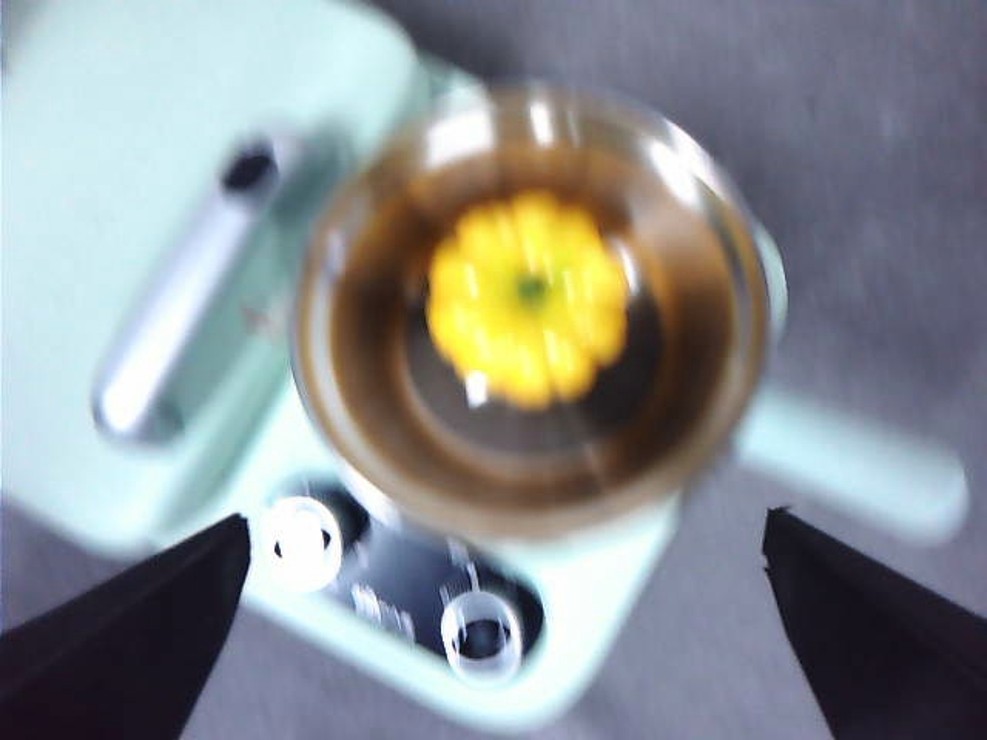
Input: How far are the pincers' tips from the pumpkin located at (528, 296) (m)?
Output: 0.148 metres
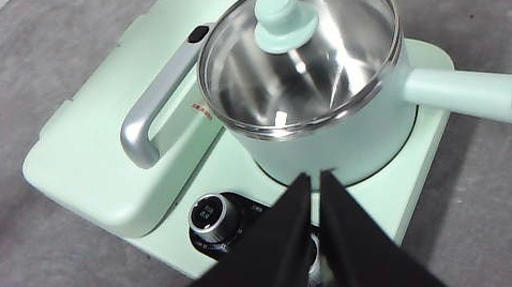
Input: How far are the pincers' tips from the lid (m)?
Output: 0.223 metres
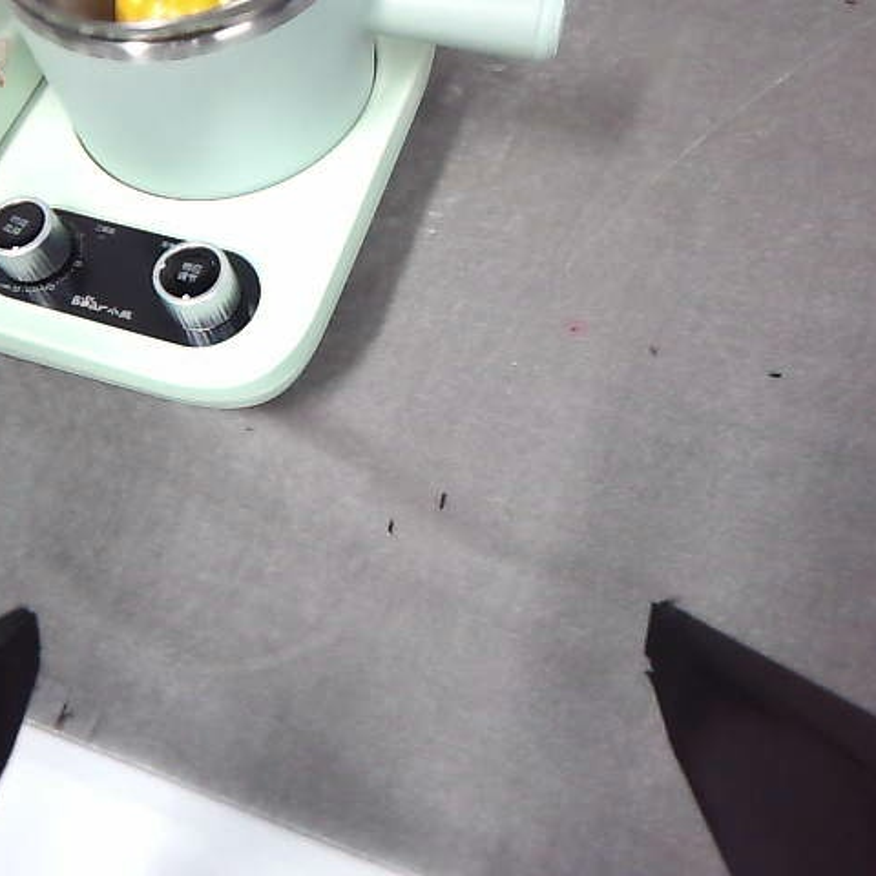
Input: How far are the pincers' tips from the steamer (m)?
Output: 0.276 metres
